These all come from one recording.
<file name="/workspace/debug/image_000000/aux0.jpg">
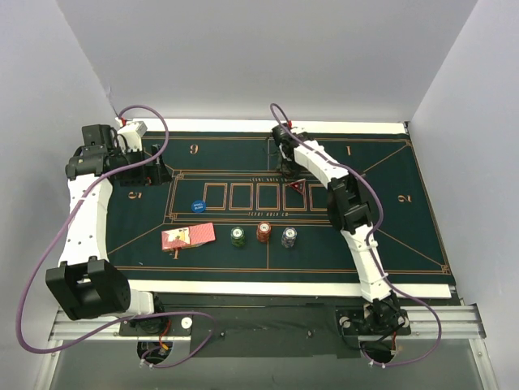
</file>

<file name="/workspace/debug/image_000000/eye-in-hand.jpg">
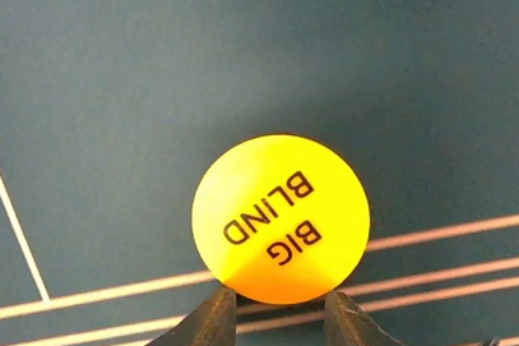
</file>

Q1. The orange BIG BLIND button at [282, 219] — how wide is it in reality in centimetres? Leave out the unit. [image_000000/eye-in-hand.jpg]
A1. 4.8

